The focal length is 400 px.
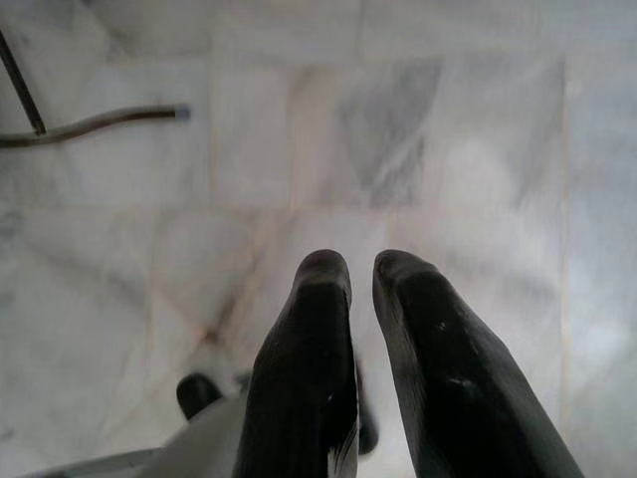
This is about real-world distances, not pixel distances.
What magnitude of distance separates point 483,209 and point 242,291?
41.7cm

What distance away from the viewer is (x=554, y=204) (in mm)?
616

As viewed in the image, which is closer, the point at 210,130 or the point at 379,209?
the point at 379,209

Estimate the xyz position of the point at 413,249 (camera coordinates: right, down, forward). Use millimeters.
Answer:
(147, 19, 647)

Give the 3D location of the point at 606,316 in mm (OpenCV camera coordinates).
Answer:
(414, 114, 584)

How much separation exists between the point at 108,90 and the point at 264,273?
1.767 ft

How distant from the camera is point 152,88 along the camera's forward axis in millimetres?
821

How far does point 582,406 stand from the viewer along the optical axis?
577 mm

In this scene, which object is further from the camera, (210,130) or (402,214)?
(210,130)

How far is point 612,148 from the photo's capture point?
60.9 cm

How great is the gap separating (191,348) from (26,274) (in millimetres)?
446

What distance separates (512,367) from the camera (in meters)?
0.072

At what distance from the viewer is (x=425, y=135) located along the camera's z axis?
661 millimetres

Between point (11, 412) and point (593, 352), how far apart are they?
1.059 m

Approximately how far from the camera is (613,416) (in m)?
0.568

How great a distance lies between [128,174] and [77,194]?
0.135 metres

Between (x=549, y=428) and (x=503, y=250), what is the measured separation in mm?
604

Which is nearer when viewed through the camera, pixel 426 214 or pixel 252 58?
pixel 426 214

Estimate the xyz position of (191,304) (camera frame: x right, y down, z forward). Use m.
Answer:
(-0.230, 0.118, 0.707)

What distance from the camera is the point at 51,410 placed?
30.58 inches

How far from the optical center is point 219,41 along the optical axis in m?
0.807
